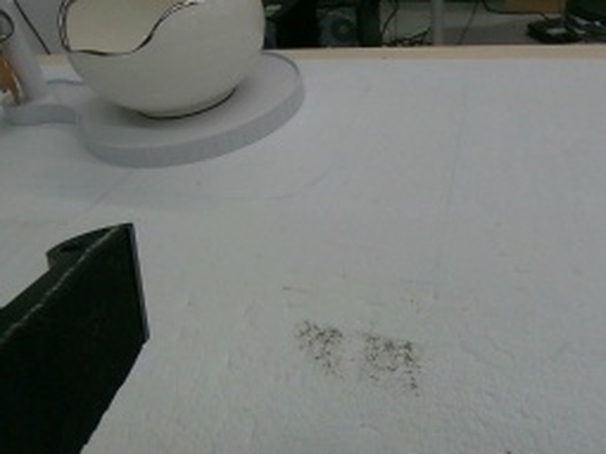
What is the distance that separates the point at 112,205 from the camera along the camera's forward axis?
0.31 metres

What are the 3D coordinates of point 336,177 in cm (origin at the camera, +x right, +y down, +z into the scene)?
(2.0, -2.9, 29.7)

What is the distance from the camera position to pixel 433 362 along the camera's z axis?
0.622 feet

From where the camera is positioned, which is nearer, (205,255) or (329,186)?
(205,255)

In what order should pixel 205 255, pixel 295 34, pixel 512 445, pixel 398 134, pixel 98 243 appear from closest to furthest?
1. pixel 98 243
2. pixel 512 445
3. pixel 205 255
4. pixel 398 134
5. pixel 295 34

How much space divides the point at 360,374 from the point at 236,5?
23.8 centimetres

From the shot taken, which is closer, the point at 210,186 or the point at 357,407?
the point at 357,407

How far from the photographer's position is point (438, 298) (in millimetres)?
214

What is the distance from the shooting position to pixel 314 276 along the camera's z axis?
0.23m

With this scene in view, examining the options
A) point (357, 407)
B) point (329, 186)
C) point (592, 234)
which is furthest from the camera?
point (329, 186)

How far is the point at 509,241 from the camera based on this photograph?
0.764 feet

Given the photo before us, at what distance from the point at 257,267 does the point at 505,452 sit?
0.13 meters

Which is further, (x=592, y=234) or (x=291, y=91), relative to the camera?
(x=291, y=91)

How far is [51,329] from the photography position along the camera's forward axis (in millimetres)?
67

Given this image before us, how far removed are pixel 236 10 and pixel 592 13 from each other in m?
0.92

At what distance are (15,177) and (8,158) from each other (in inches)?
1.34

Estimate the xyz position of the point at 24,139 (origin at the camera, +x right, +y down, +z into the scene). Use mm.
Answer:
(-212, -67, 404)

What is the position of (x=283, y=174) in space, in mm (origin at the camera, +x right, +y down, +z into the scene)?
(-11, -31, 307)

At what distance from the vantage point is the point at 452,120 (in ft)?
1.08

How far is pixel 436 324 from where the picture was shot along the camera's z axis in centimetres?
20.3

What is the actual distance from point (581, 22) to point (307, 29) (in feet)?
3.16

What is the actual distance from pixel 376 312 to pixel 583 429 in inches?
3.32

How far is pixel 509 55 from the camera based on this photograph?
17.22 inches
